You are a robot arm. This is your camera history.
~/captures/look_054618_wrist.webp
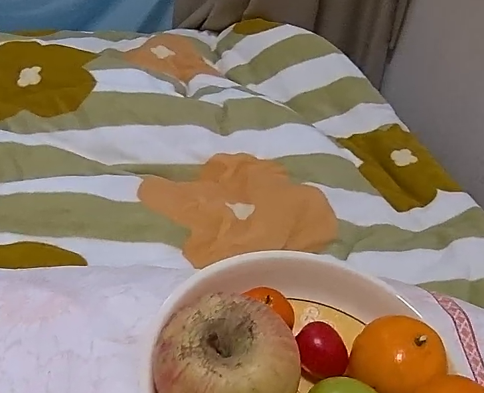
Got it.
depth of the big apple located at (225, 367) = 21.3 centimetres
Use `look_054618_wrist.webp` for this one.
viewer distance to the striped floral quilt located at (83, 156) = 75.4 centimetres
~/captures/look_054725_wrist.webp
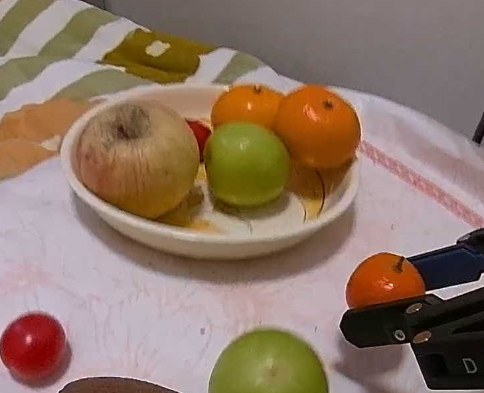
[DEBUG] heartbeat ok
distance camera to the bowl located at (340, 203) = 30.3 centimetres
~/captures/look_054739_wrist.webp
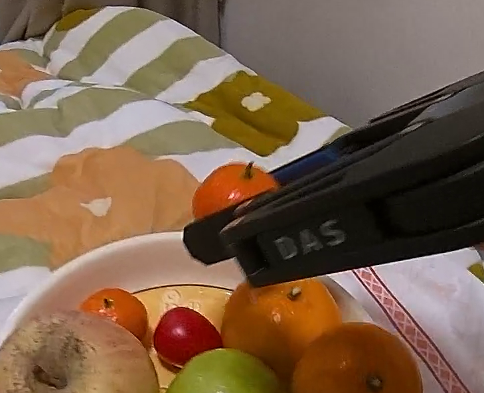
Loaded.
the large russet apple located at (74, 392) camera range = 16.6 centimetres
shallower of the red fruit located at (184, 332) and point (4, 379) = Point (4, 379)
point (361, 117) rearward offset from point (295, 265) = 98.3 centimetres
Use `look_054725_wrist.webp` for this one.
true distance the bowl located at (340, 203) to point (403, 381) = 11.2 centimetres
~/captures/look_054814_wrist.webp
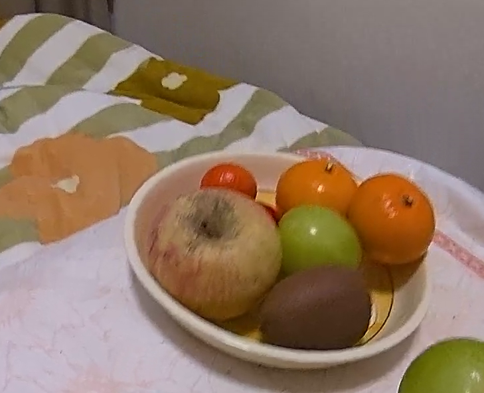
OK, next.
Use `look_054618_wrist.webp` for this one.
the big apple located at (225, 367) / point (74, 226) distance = 45.2 centimetres
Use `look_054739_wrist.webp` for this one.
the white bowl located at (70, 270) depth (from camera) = 25.9 centimetres
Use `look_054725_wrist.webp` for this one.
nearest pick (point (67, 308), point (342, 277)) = Point (67, 308)
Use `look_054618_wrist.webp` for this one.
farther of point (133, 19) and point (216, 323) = Point (133, 19)
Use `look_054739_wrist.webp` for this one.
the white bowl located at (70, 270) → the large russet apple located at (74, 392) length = 10.3 centimetres
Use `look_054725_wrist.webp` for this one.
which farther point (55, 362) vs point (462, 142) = Point (462, 142)
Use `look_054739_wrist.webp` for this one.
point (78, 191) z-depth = 66.7 centimetres
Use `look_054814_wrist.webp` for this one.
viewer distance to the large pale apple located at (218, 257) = 24.9 centimetres
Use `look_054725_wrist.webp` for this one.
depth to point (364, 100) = 48.1 centimetres
